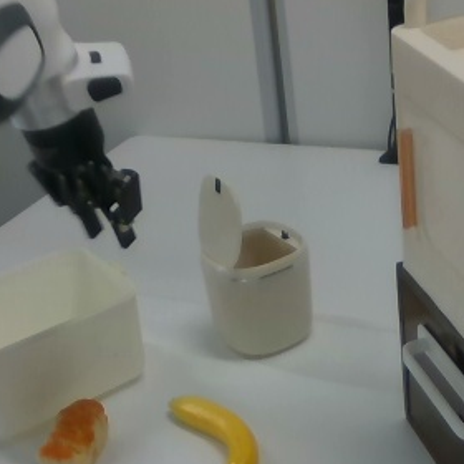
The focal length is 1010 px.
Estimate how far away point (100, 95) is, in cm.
96.4
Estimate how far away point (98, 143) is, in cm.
101.4
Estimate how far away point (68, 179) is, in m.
1.056
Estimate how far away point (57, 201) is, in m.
1.106
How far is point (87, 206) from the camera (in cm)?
111.2
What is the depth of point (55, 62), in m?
0.931
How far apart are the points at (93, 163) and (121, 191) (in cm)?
4.0
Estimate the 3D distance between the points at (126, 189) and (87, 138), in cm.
6.4
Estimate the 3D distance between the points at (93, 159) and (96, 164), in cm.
0.7
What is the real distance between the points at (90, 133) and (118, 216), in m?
0.102
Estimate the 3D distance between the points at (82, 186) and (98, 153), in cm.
4.3
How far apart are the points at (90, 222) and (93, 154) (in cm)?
12.4
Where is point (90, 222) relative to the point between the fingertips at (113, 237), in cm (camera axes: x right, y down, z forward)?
-2.5, -1.6, -0.3
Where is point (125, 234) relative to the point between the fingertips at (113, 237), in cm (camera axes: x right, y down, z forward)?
1.7, 0.1, -3.4
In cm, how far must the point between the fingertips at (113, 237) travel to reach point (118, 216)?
5.9
